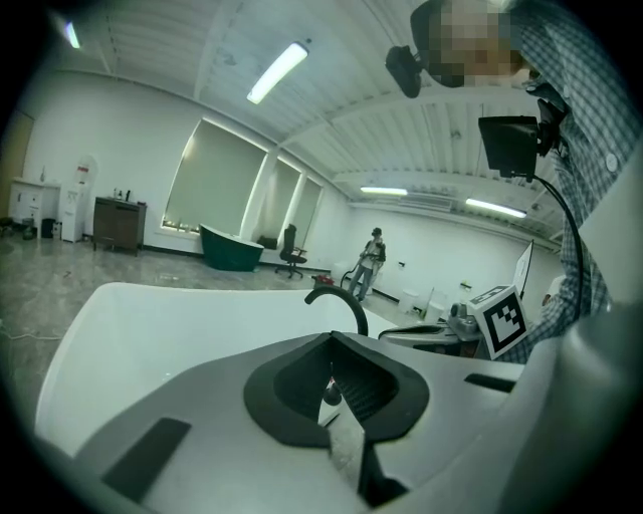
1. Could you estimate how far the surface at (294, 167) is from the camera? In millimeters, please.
3761 millimeters.
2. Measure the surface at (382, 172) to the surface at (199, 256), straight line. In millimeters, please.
4596 millimeters.
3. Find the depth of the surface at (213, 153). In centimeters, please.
236.4 centimeters.
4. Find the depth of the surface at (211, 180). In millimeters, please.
2548 millimeters.
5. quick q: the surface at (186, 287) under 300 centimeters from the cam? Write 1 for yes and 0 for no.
1
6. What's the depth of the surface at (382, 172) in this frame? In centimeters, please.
330.8 centimeters.
